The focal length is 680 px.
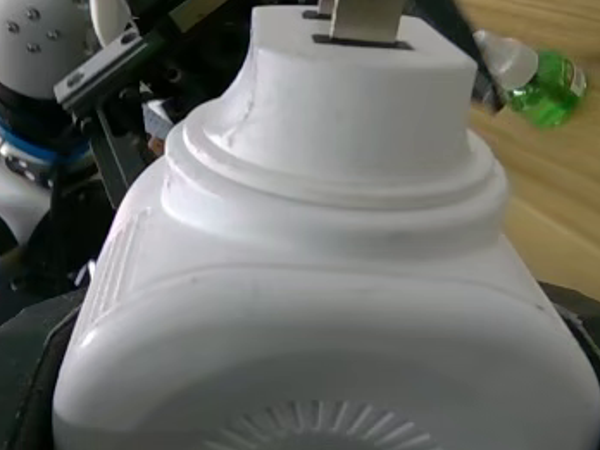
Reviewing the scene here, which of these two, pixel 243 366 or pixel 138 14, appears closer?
pixel 243 366

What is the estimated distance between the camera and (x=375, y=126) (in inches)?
2.52

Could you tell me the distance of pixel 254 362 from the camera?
6.3 cm

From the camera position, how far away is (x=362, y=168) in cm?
6.5

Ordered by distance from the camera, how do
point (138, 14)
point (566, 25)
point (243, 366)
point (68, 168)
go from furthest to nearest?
1. point (566, 25)
2. point (68, 168)
3. point (138, 14)
4. point (243, 366)

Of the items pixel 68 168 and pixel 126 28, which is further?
pixel 68 168

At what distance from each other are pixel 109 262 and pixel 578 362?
0.05 m

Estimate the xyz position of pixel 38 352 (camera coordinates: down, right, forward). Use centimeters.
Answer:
(1.4, -2.9, 7.3)

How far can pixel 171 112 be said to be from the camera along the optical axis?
0.20 meters

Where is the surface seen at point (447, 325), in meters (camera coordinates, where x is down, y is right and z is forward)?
(0.009, 0.013, 0.063)

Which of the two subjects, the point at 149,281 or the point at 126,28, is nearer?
the point at 149,281

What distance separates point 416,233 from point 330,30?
0.077 feet

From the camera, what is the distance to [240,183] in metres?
0.07

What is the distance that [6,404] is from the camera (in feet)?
0.21

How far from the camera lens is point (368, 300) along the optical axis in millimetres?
63

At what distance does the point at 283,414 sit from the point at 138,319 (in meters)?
0.02

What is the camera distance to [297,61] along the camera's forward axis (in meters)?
0.06

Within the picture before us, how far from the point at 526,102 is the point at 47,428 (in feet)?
1.51

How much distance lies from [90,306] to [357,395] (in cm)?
2.9

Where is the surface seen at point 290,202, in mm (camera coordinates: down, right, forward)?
(-2, -1, 64)

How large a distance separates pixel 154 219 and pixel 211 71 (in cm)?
14.0

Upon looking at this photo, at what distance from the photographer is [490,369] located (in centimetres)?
6.5

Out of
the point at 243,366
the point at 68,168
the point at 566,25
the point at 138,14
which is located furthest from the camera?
the point at 566,25
